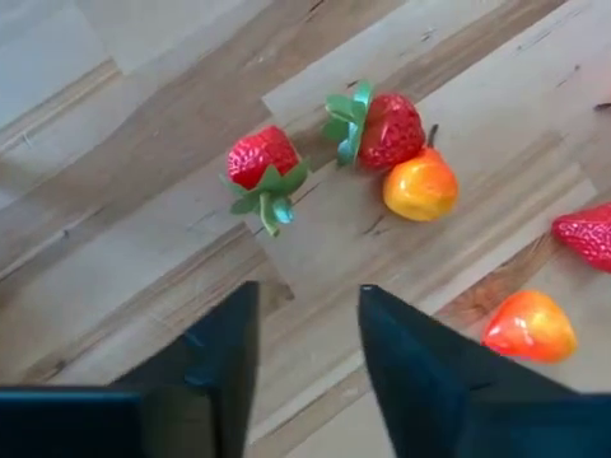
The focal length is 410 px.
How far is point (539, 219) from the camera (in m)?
0.201
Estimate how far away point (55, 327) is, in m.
0.188
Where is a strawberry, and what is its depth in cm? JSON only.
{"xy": [262, 160], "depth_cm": 16.7}
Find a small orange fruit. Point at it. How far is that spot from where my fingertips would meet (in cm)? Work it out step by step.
Where the fingertips would meet: at (307, 304), depth ≈ 11.0 cm
Small orange fruit: at (420, 186), depth ≈ 17.1 cm
Forward = object depth - fingertip depth = 17.1 - 11.0 = 6.1 cm
Right of the fingertips ≈ 5.3 cm
Down from the fingertips ≈ -3.8 cm
Distance = √(forward² + right² + down²) = √(6.1² + 5.3² + (-3.8)²) = 8.9 cm
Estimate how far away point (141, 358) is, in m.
0.190
